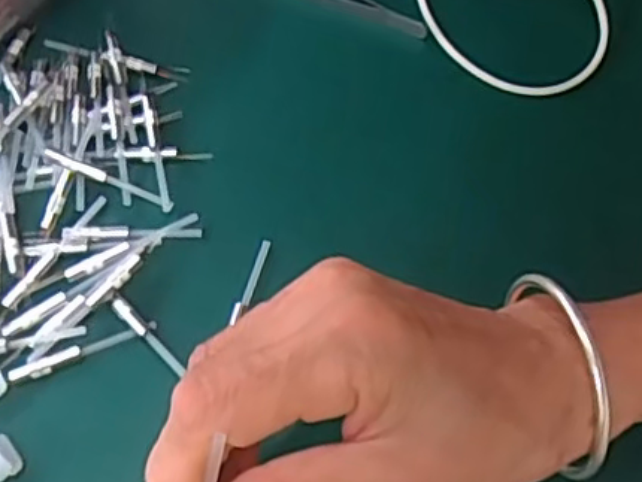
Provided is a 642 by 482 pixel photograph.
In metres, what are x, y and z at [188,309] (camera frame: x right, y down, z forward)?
(-0.056, 0.029, 0.368)

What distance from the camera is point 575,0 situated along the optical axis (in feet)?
1.429

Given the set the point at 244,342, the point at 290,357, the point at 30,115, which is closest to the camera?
the point at 290,357

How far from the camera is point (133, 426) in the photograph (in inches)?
13.47

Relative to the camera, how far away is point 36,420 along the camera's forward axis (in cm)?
34.2

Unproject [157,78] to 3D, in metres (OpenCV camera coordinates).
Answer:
(-0.080, -0.079, 0.415)

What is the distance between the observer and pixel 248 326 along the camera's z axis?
24.2cm

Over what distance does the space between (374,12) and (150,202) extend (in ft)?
0.492

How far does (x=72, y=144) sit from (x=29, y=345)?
0.317 ft

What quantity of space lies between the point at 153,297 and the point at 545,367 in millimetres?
183

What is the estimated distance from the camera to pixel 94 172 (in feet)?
1.246

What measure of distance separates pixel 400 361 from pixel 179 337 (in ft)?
0.549

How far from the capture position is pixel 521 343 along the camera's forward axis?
24.7 centimetres

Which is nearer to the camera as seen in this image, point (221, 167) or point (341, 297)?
point (341, 297)

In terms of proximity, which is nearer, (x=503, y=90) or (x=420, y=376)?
(x=420, y=376)

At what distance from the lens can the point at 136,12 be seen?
0.436 meters

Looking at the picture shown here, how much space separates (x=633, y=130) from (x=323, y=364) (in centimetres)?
26.6

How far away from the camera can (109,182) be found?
0.382 meters

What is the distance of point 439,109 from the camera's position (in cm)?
42.0

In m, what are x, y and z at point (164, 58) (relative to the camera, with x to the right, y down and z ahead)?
(-0.077, -0.090, 0.421)

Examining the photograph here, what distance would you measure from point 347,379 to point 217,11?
0.288 metres

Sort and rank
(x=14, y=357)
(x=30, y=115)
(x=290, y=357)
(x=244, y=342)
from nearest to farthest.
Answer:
(x=290, y=357), (x=244, y=342), (x=14, y=357), (x=30, y=115)

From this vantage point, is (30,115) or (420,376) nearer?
(420,376)
